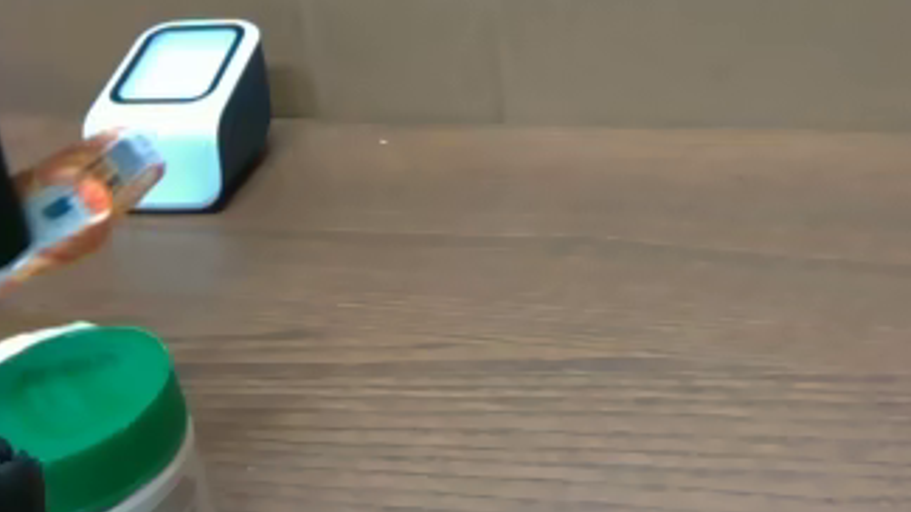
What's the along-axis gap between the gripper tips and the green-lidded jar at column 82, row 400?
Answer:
The green-lidded jar at column 82, row 400: 146 mm.
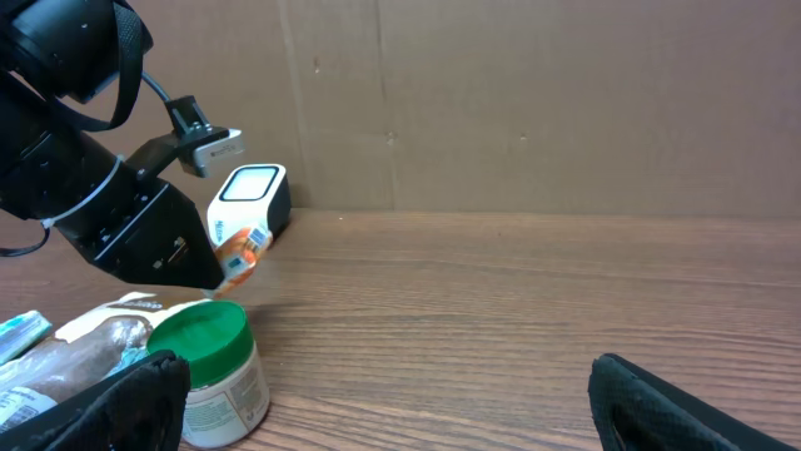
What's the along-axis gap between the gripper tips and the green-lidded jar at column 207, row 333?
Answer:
The green-lidded jar at column 207, row 333: 146 mm.
